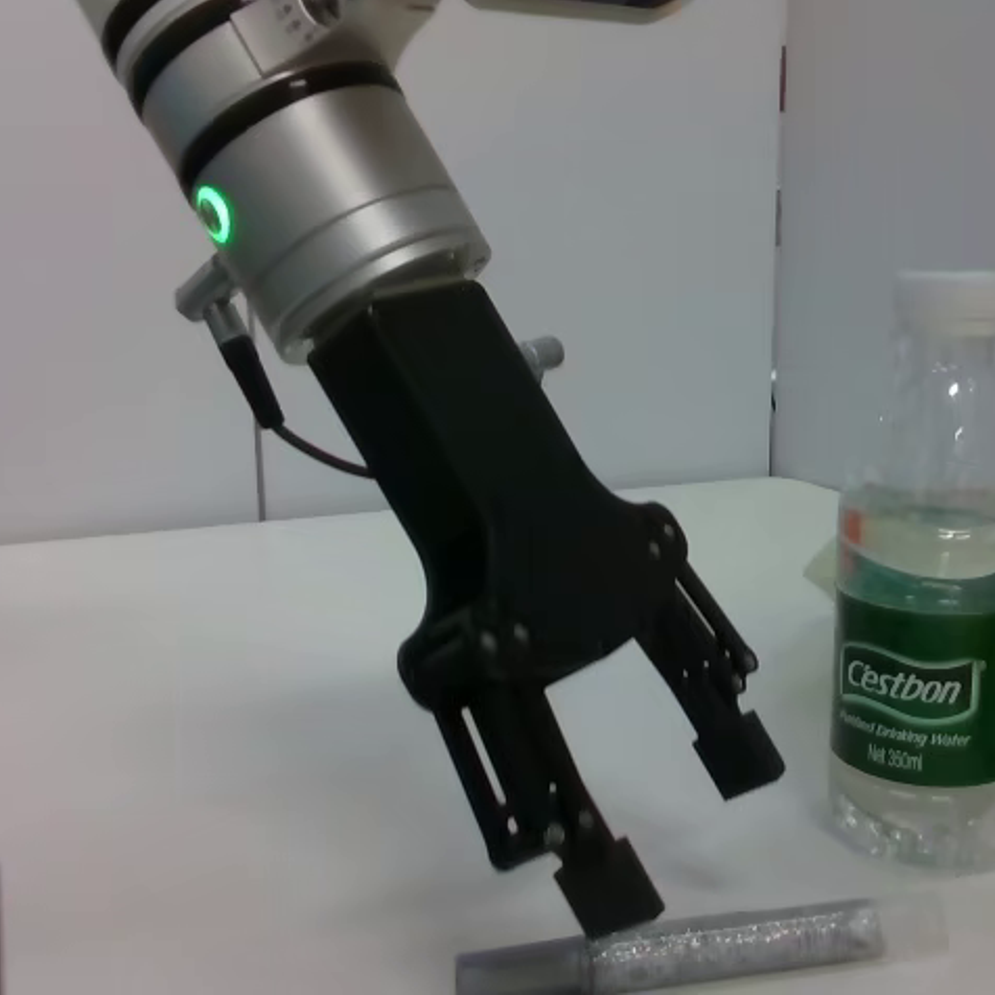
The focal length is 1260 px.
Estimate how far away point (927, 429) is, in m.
0.36
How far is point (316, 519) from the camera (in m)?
0.85
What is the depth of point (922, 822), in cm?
37.4
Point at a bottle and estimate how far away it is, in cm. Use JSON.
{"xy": [937, 502], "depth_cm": 36.3}
